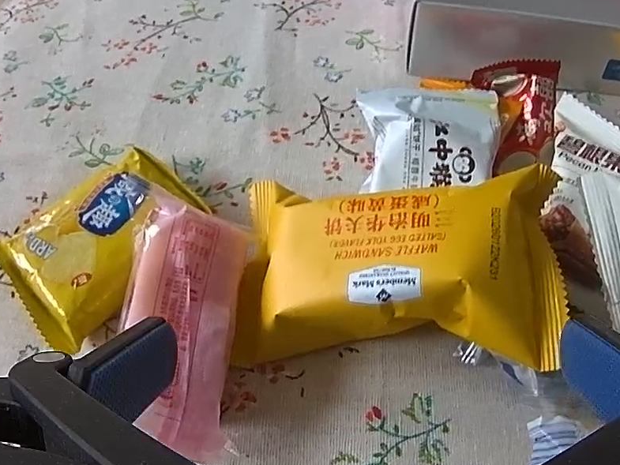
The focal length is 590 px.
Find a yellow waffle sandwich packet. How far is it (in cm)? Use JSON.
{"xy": [393, 266], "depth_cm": 18.6}
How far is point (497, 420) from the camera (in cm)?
19.4
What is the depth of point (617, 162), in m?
0.223
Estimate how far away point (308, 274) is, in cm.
19.4
